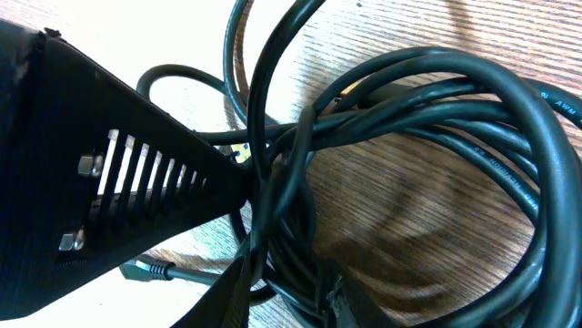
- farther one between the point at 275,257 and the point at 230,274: The point at 275,257.
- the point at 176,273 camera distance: 159 mm.
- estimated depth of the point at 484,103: 87 mm.
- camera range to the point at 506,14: 113 mm.
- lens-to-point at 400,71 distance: 97 mm.
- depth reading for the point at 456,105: 90 mm.
